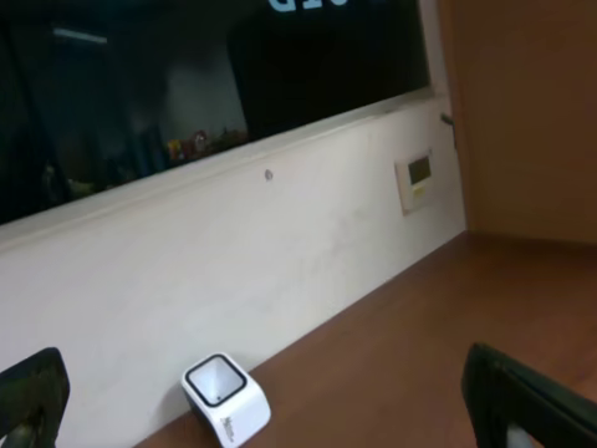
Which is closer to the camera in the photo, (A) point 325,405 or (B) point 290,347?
(A) point 325,405

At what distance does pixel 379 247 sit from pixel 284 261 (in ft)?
0.856

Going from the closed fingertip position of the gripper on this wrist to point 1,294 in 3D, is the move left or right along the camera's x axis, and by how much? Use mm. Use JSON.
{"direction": "left", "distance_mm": 382}

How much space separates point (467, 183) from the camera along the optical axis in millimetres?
1073

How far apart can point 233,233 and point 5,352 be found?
37.1 centimetres

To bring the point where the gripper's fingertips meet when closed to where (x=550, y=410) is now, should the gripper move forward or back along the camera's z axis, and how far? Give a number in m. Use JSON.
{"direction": "back", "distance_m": 0.024}

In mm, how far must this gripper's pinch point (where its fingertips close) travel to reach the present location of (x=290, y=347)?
711

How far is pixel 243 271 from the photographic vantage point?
715mm

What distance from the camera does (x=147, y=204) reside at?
0.604m

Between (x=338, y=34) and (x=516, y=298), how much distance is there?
1.991ft

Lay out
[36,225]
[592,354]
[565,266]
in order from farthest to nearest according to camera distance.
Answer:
1. [565,266]
2. [592,354]
3. [36,225]

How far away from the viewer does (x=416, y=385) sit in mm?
615

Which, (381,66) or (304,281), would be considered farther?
(381,66)

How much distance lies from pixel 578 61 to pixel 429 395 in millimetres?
697

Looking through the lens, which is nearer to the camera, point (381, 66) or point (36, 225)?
point (36, 225)

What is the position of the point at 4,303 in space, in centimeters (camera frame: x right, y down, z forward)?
(-38.9, 10.5, 50.1)

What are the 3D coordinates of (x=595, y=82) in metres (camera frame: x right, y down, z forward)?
(0.564, -0.270, 0.811)

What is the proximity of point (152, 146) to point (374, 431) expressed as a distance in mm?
522

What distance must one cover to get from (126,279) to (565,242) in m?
0.906

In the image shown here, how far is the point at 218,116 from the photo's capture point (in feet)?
2.210

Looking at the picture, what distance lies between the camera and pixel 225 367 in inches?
24.56

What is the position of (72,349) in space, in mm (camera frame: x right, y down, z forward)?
(-326, 181, 556)

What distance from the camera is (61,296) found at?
0.541m

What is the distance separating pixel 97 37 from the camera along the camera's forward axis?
55.2 centimetres

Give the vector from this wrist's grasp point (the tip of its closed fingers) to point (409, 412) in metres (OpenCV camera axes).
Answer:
(0.161, 0.226, 0.472)

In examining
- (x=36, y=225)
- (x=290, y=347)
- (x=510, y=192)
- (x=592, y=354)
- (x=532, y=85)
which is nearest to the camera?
(x=36, y=225)

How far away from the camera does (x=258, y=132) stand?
721mm
